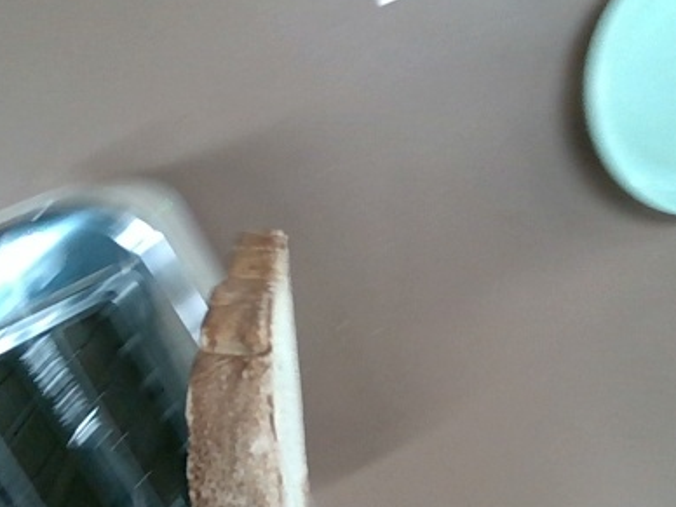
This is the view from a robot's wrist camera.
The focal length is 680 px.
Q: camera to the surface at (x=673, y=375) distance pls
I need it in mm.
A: ~579 millimeters
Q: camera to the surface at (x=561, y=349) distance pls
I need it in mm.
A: ~557 millimeters
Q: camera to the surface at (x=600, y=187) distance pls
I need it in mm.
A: ~541 millimeters
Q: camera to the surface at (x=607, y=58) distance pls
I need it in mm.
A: ~513 millimeters
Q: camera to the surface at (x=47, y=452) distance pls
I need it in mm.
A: ~317 millimeters
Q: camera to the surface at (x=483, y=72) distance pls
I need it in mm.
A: ~511 millimeters
